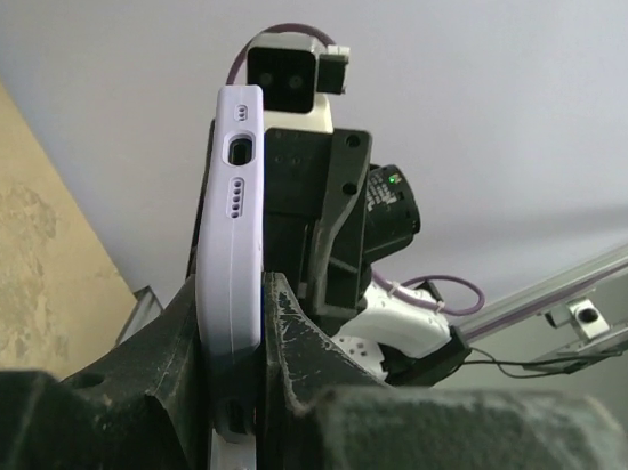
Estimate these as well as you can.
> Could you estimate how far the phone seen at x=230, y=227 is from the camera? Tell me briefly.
Seen from the camera, the phone seen at x=230, y=227 lies at a depth of 10.5 centimetres.
